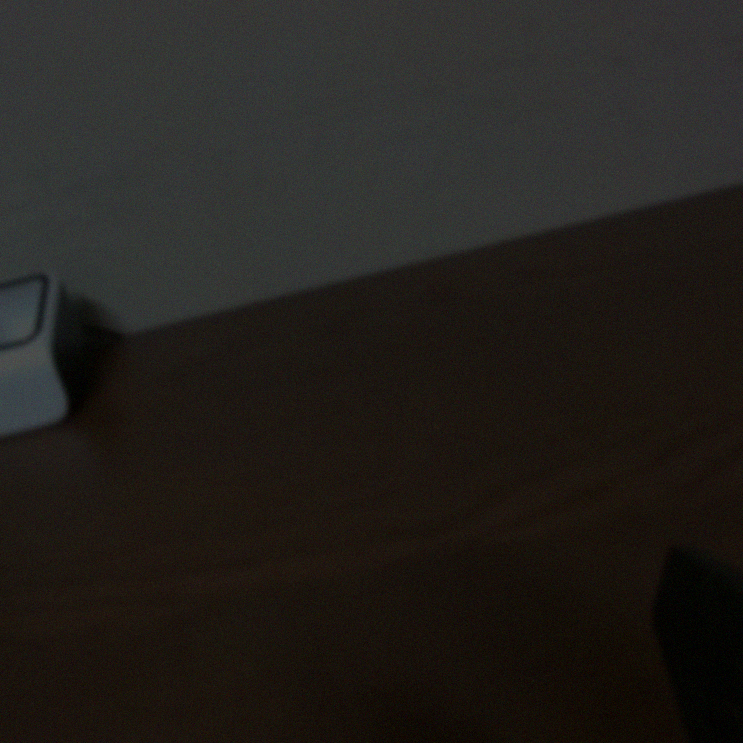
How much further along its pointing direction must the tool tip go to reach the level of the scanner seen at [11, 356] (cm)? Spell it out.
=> Thirty-seven centimetres.
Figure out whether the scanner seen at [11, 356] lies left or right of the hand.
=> Left.
